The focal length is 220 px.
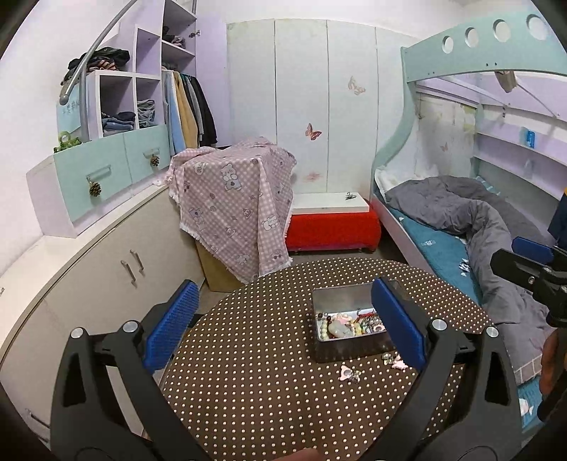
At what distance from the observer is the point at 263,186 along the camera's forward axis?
38.33 inches

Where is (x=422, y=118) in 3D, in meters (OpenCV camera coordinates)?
(1.162, -0.849, 1.429)

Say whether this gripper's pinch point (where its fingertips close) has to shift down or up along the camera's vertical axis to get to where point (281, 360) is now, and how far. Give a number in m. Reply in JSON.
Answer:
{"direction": "down", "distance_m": 0.168}

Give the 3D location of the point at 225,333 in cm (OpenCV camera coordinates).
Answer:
(-9.7, 18.6, 31.3)

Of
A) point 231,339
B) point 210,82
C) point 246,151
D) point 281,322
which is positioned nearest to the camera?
point 231,339

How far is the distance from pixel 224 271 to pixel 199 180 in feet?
1.797

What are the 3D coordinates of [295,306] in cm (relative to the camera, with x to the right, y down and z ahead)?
(1.9, 15.3, 36.5)

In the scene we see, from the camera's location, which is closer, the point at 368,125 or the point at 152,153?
the point at 152,153

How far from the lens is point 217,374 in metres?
0.243

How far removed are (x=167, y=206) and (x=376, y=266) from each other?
0.921 metres

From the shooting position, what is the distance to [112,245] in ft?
1.866

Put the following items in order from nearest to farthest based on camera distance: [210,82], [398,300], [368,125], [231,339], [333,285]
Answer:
[398,300], [231,339], [333,285], [210,82], [368,125]

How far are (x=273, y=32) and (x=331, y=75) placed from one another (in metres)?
0.571

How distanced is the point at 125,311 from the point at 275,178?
1.033 m

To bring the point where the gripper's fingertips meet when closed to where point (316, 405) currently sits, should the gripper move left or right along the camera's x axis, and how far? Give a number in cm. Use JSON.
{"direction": "right", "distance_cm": 4.0}

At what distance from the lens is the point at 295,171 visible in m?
1.706

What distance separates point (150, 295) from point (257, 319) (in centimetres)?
68.1

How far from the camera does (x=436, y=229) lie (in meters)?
1.056

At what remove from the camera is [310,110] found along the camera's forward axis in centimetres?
149.3

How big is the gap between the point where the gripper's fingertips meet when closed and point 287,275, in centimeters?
32.0

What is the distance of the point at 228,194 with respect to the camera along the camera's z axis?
40.15 inches

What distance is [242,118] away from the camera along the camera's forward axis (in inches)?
59.95

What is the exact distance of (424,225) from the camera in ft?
3.658

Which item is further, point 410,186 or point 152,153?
point 410,186

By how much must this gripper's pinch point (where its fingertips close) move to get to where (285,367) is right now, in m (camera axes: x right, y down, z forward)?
(0.002, 0.175, 0.128)

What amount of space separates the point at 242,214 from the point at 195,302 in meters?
0.957

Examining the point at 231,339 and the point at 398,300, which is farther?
the point at 231,339
